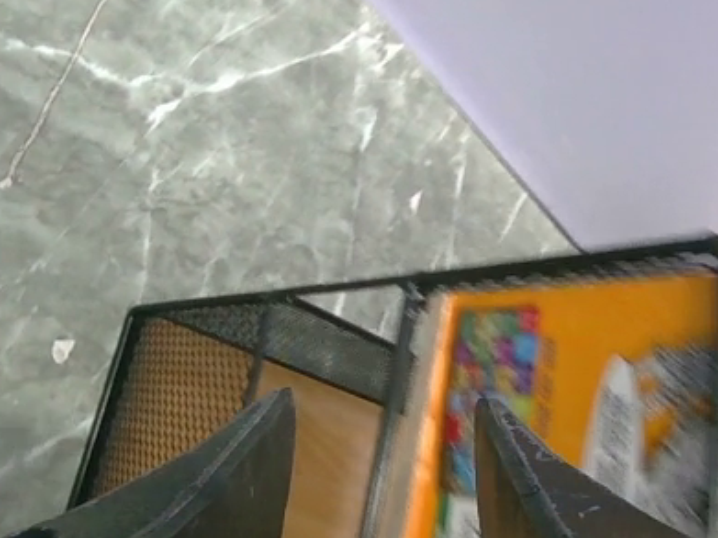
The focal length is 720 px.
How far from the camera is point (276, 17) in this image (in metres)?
0.399

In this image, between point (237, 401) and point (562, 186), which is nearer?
point (237, 401)

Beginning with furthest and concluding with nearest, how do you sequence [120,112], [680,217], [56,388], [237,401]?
[680,217], [120,112], [56,388], [237,401]

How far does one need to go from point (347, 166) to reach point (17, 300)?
0.677 ft

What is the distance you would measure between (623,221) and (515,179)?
122 mm

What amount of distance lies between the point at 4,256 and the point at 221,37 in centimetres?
15.5

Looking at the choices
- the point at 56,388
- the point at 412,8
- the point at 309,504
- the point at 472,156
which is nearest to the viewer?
the point at 56,388

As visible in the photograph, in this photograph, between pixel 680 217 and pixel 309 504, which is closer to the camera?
pixel 309 504

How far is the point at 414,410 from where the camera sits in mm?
199

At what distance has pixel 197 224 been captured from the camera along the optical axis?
1.150 feet

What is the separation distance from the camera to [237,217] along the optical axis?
369 mm

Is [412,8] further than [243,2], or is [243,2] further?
[412,8]

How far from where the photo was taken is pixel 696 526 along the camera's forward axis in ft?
0.439

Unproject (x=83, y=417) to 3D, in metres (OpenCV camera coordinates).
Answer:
(-0.114, 0.062, 0.301)

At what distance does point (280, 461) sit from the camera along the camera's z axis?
0.434 feet

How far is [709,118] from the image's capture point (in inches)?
18.79

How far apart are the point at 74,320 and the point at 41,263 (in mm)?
26

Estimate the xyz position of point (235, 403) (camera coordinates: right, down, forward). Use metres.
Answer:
(-0.043, 0.047, 0.251)

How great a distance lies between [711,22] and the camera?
0.407 metres

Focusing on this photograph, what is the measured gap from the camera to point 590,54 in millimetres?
461

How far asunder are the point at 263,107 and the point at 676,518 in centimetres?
30.5

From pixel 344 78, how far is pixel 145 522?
38.2 cm

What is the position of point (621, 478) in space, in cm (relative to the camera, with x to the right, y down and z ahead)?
(5.7, 4.5, 15.0)
